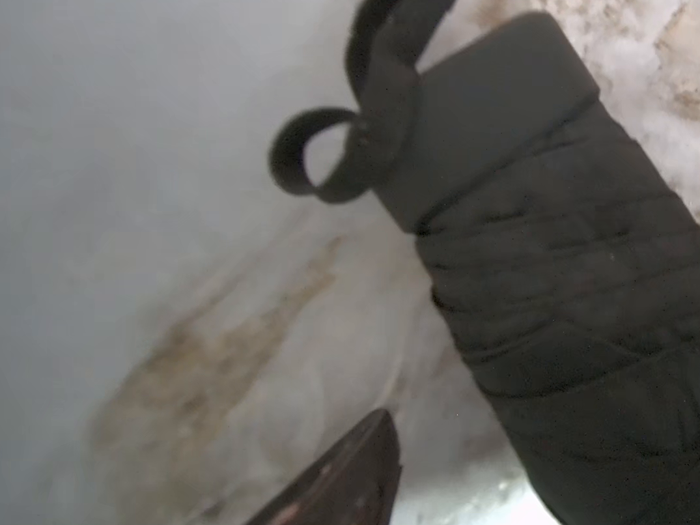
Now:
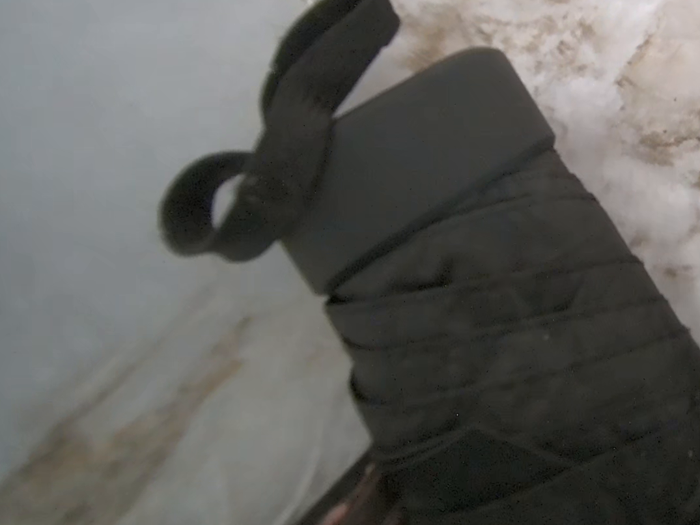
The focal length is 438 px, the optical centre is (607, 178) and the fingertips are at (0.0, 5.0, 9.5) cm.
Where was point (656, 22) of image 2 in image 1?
out of view
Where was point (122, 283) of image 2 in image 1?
[228, 203]
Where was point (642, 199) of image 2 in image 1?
[676, 149]
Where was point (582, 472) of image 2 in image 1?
[650, 363]
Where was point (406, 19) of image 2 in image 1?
out of view
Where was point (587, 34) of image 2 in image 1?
[629, 0]
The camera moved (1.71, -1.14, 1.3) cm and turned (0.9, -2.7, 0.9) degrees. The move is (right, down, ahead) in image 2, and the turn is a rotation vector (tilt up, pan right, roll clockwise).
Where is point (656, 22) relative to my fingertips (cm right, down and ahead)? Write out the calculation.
Same point in image 1: out of view, so can't triangulate
Depth ≈ 12.2 cm
Right of the camera ≈ 1.4 cm
Down from the camera ≈ -4.1 cm
From the fingertips = (right, down, depth) − fingertips = (1.4, -4.1, 12.2) − (0.0, 5.0, 9.5) = (1.4, -9.1, 2.7) cm
If I closed now, would that point be between the fingertips? no
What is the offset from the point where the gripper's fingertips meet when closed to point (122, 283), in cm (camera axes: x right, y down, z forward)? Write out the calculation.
Same point in image 1: (228, 203)
Lens distortion: small
With the camera's turn undone = (228, 203) rotated by (-0.9, 2.7, -0.9) degrees = (263, 214)
Shift in x = 263 − 122 = 141 px
Pixels from centre = 263 − 607 = -344 px
Depth = (focal length × move right − pixels from centre × move ahead) ÷ shift = (438 × 1.71 − (-344) × 1.3) ÷ 141 = (748.98 − (-447.2)) ÷ 141 = 1196.18 ÷ 141 = 8.5 cm
Right of the camera = (x − centre x) × depth ÷ focal length = (122 − 607) × 8.5 ÷ 438 = -9.4 cm
Down from the camera = (y − centre y) × depth ÷ focal length = (283 − 178) × 8.5 ÷ 438 = 2.0 cm
From the fingertips = (right, down, depth) − fingertips = (-9.4, 2.0, 8.5) − (0.0, 5.0, 9.5) = (-9.4, -3.0, -1.0) cm
If I closed now, would that point be between the fingertips? no
